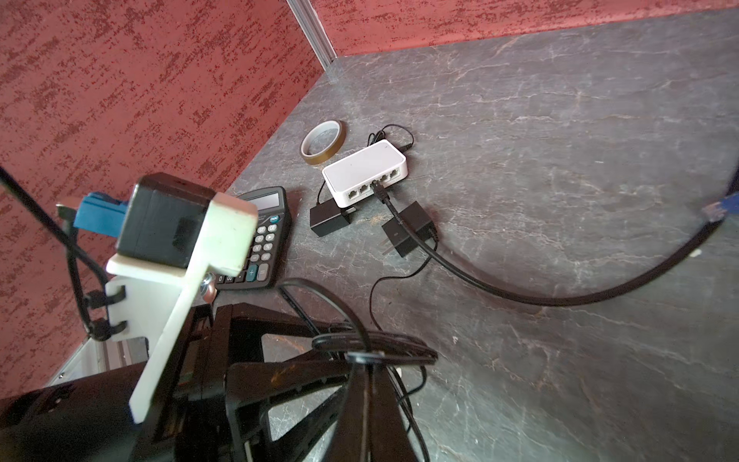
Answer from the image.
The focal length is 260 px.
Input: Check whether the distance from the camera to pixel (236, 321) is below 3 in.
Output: No.
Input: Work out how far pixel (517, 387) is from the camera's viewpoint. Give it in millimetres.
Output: 196 mm.
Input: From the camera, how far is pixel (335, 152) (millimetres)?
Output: 456 mm.
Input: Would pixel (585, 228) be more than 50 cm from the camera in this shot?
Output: No.
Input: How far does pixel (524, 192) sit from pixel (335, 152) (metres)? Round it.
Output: 0.30 m.
